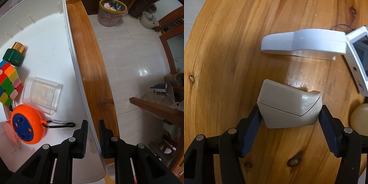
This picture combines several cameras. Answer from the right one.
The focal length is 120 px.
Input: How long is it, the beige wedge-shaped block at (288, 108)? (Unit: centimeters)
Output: 5.8 centimeters
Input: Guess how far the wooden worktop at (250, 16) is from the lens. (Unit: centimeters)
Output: 13.4 centimeters
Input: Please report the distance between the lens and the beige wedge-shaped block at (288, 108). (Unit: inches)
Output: 4.0 inches
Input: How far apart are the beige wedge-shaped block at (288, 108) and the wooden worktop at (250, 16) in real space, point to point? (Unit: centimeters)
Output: 12.3 centimeters
